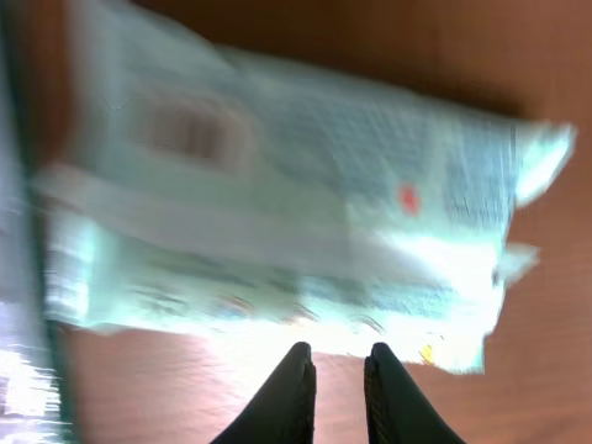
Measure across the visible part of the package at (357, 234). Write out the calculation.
Actual size ≈ 15.2 cm
Edge pixels: (72, 156), (515, 278)
Apparent size = √((515 − 72)² + (278 − 156)²) = 459 px
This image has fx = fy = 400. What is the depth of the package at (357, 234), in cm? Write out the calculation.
Distance = focal length × actual size / apparent size = 400 × 15.2 / 459 = 13.2 cm
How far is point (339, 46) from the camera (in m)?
0.114
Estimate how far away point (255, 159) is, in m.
0.119
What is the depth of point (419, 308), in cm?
14.5
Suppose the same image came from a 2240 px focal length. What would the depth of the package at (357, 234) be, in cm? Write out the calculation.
Distance = focal length × actual size / apparent size = 2240 × 15.2 / 459 = 74.2 cm
